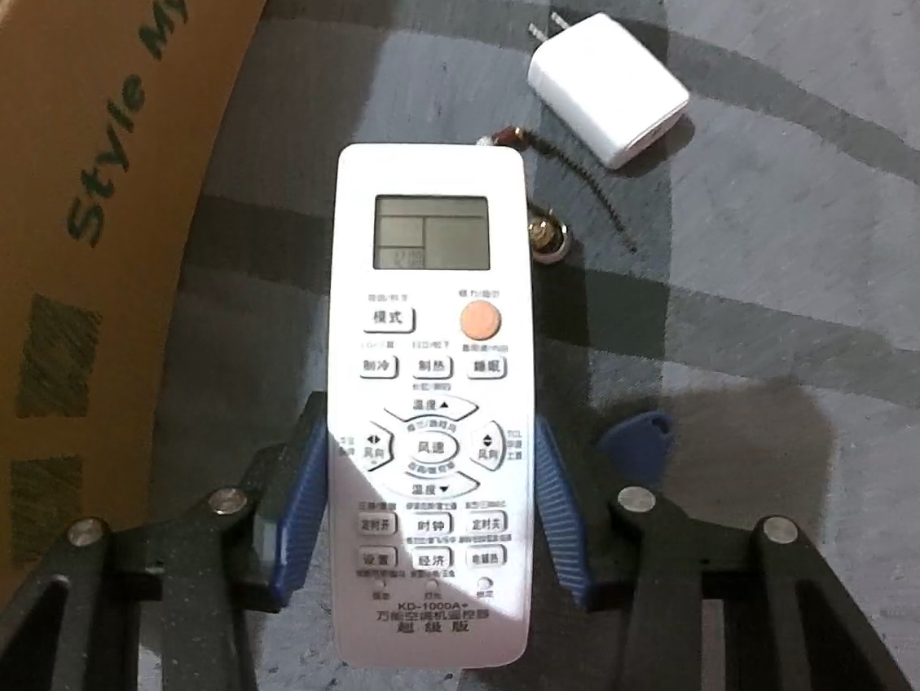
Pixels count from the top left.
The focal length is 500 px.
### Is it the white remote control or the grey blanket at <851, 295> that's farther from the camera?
The grey blanket

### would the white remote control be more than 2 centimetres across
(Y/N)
Y

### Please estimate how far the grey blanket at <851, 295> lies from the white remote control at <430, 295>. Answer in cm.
About 18.4 centimetres

